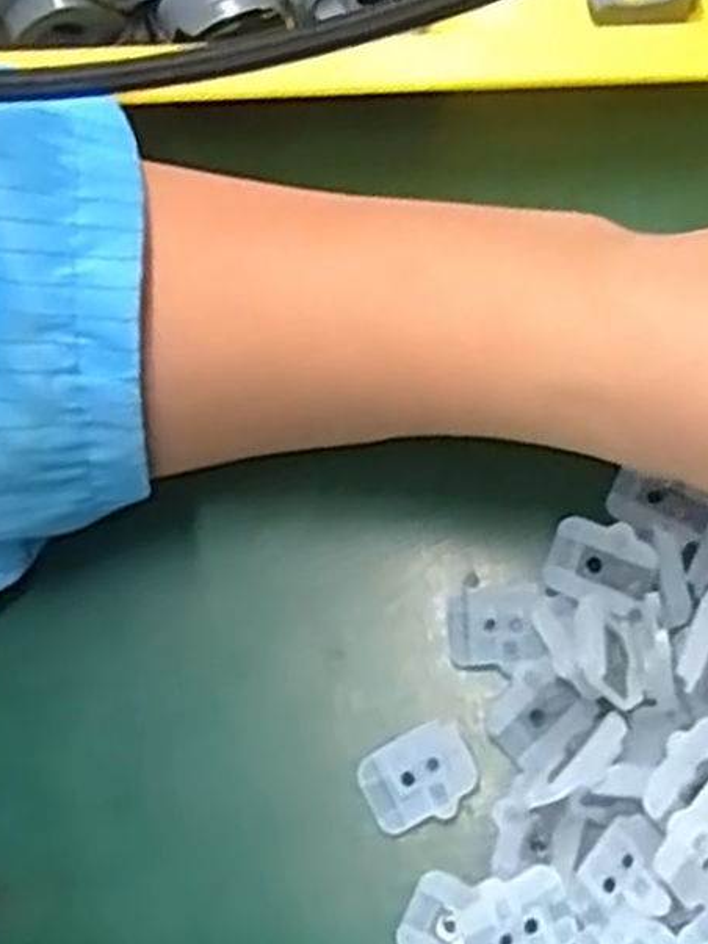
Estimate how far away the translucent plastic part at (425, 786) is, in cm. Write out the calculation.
Opposite edges: (367, 807), (472, 754)
Real size ≈ 2.3 cm
Size in pixels = √((472 - 367)² + (807 - 754)²) = 118 px
Focal length ≈ 1200 px
Distance from the camera = focal length · real size / size in pixels = 1200 · 2.3 / 118 = 23.4 cm
